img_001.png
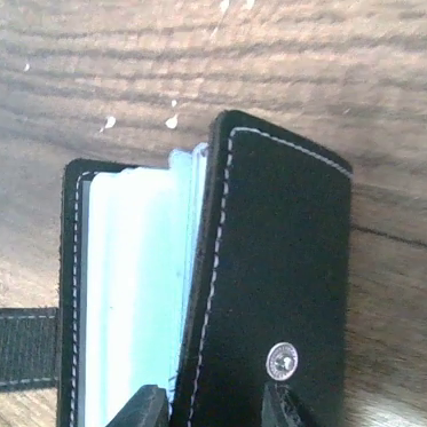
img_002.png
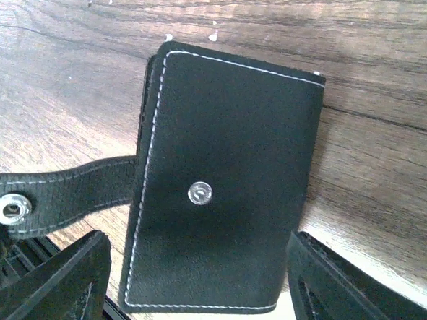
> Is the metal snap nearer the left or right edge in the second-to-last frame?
Right
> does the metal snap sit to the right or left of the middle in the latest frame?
Left
